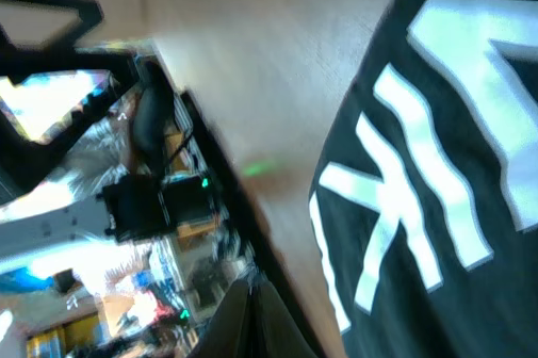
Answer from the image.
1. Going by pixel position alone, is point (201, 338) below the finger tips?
yes
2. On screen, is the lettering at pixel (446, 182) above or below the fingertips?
above
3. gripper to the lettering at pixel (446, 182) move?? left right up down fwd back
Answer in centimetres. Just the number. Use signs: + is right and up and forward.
[+7.6, +1.1, +5.0]
